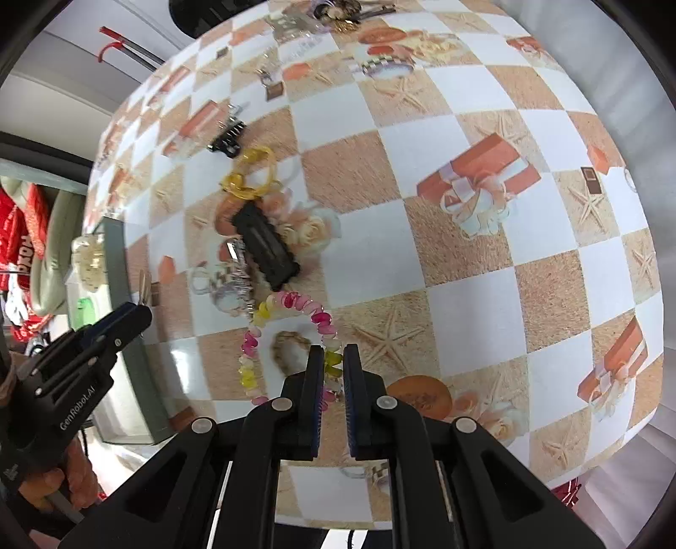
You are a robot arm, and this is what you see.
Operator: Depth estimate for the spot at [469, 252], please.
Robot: 155 mm
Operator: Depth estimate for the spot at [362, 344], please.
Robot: 174 mm
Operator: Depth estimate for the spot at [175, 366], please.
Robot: 224 mm
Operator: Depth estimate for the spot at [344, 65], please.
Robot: 184 mm
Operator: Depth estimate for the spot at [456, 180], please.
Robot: 158 mm
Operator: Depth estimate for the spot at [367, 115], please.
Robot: 177 mm
